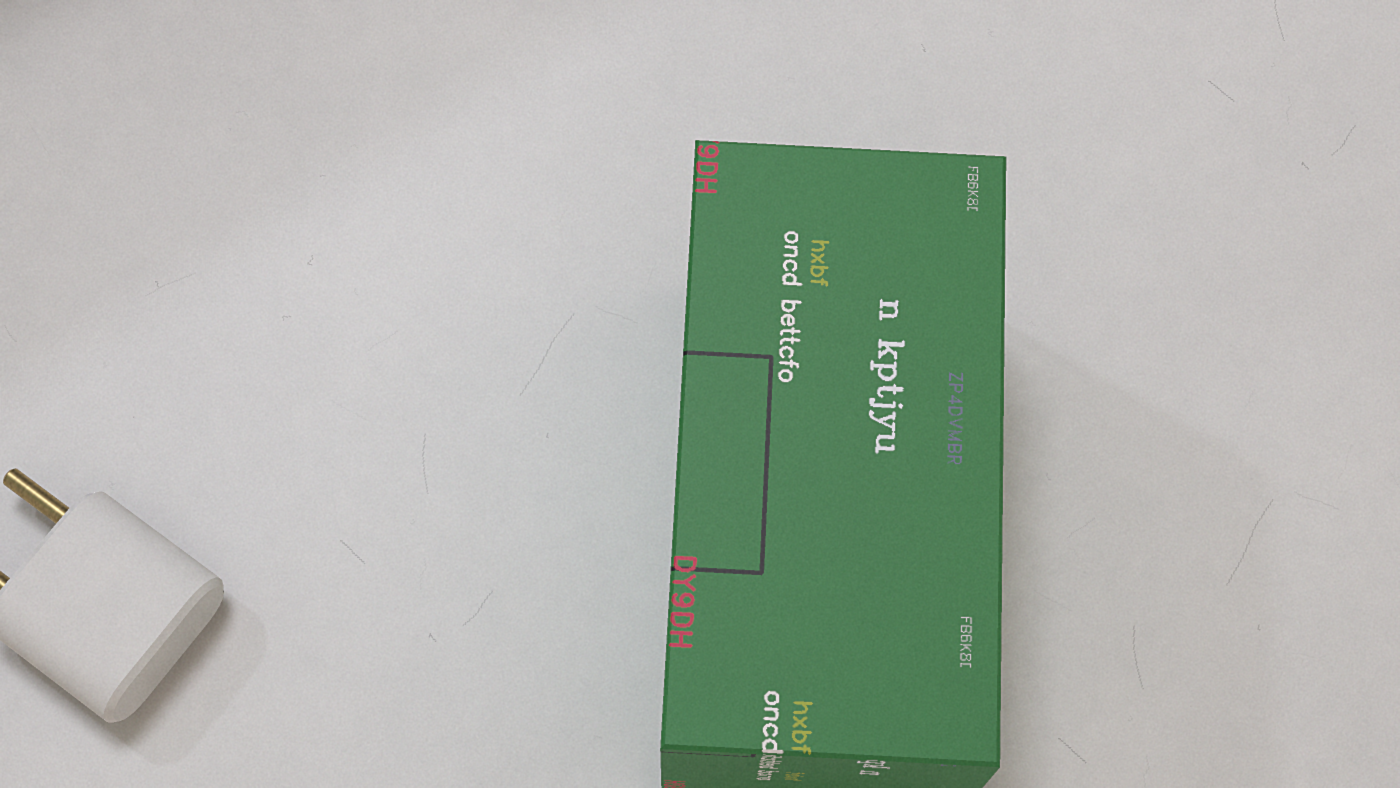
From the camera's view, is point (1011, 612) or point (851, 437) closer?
point (851, 437)

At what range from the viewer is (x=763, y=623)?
40.8 centimetres

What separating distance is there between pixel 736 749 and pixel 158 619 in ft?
0.45

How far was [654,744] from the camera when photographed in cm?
47.9

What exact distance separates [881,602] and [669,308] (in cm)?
12.1

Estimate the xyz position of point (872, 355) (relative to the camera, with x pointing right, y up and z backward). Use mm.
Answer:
(32, 7, -425)

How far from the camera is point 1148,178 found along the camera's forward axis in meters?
0.52

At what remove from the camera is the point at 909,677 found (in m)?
0.41

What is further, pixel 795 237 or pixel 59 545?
pixel 59 545

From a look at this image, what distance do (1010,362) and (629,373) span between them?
0.09 metres

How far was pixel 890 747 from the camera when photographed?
0.40 meters

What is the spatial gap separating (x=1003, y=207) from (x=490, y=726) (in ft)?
0.50

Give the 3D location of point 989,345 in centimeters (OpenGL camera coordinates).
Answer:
(5.4, 0.9, -42.6)

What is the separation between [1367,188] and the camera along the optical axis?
1.709 feet

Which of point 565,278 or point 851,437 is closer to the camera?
point 851,437

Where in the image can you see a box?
(838, 472)

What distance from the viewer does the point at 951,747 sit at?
0.40 meters

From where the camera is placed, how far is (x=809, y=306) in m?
0.43
